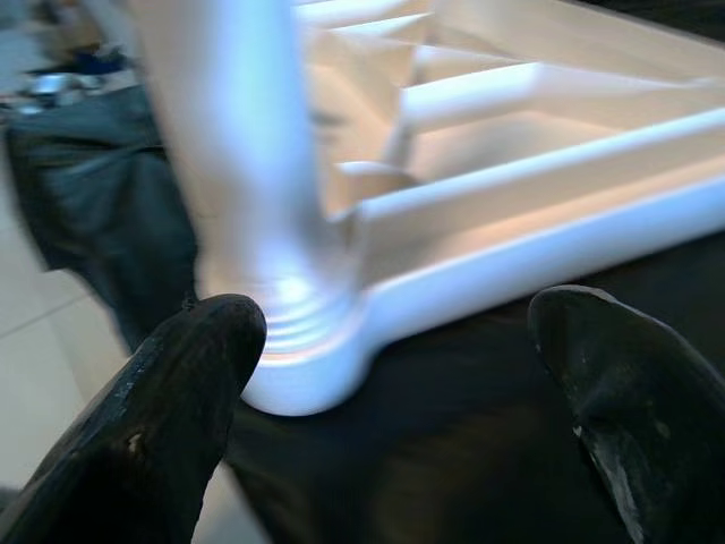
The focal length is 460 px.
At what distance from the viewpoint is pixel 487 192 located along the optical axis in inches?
7.04

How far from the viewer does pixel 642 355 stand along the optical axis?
0.068 m

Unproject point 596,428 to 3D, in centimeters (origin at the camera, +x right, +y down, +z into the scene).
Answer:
(4.0, 2.7, 7.7)

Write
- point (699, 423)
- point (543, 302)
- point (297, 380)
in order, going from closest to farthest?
point (699, 423)
point (543, 302)
point (297, 380)

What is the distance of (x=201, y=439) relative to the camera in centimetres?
7.2

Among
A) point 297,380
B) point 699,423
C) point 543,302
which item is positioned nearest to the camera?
point 699,423

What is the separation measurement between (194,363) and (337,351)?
8.4cm

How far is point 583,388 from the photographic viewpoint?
0.080 metres

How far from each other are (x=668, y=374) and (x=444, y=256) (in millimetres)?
111

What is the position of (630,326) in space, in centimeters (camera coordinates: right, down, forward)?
(4.3, 1.0, 7.3)

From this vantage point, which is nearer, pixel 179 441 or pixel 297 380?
pixel 179 441

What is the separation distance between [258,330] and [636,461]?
2.79 inches

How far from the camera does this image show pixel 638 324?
0.239 ft

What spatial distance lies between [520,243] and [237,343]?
11.6 cm

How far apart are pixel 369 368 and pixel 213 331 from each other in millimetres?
94

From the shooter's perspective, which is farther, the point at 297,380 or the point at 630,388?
the point at 297,380

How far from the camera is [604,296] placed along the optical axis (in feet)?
0.278

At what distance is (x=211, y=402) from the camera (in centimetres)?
7.4

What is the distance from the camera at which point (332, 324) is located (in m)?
0.153

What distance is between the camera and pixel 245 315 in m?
0.089

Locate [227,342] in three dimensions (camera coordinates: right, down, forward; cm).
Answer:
(-2.4, 1.3, 8.1)

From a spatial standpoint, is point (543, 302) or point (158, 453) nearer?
point (158, 453)

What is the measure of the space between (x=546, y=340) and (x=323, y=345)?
75 millimetres
